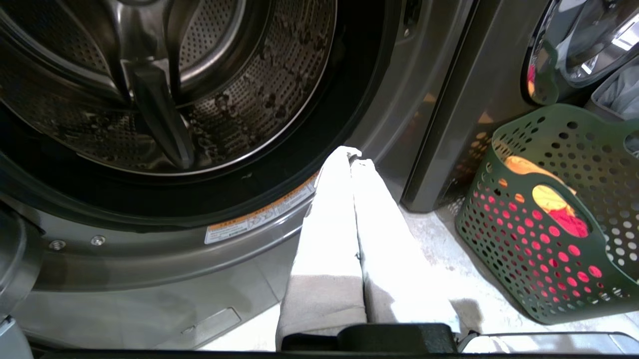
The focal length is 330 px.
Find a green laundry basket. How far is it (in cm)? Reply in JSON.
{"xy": [569, 274], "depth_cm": 57.0}
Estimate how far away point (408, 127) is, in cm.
51.0
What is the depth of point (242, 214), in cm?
46.4
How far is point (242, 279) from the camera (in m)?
0.516
